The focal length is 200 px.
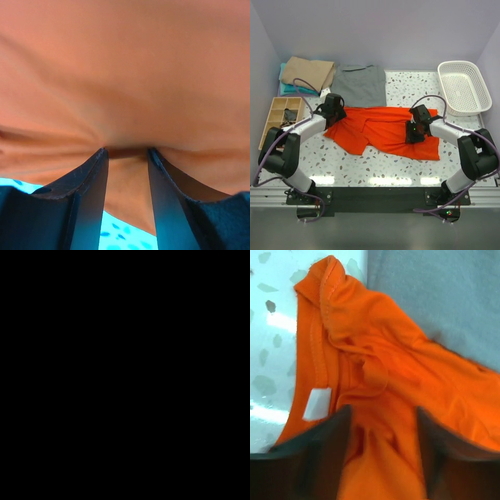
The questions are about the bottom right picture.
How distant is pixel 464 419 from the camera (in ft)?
0.685

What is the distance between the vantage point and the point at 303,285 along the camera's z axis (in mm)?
177

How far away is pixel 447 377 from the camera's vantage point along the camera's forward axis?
0.203 m

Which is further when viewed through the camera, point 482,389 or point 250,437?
point 482,389

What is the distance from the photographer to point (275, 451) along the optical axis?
0.073 metres

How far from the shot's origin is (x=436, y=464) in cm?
7.1

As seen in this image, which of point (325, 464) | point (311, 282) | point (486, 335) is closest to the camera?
point (325, 464)

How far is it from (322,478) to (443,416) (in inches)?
5.98

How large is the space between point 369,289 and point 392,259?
3.3 cm

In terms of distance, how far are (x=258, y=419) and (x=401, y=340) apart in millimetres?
144

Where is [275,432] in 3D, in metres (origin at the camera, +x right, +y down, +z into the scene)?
(-0.089, 0.051, 0.189)

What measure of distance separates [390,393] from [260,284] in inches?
5.75

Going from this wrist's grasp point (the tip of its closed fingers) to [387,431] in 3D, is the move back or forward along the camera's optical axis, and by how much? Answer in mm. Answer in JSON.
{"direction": "forward", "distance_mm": 44}

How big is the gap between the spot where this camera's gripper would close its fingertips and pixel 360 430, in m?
0.054

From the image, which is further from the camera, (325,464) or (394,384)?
(394,384)

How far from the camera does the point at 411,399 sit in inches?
7.56

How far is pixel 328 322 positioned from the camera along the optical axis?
0.163m

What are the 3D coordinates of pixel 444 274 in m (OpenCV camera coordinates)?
(0.066, -0.095, 0.186)

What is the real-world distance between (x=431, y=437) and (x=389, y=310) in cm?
11.6

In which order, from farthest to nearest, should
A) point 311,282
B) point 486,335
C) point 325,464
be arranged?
point 486,335
point 311,282
point 325,464

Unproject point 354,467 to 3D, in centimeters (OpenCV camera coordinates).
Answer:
(-2.0, 8.8, 19.5)

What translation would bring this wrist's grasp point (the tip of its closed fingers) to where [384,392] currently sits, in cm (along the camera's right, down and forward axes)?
(0.3, -0.9, 4.2)

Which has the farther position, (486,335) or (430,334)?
(486,335)

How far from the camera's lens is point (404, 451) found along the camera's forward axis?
7.60 inches

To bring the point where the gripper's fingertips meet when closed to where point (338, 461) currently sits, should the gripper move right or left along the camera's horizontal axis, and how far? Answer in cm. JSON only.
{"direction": "left", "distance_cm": 2.5}

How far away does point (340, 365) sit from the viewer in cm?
19.2

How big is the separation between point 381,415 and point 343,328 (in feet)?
0.279
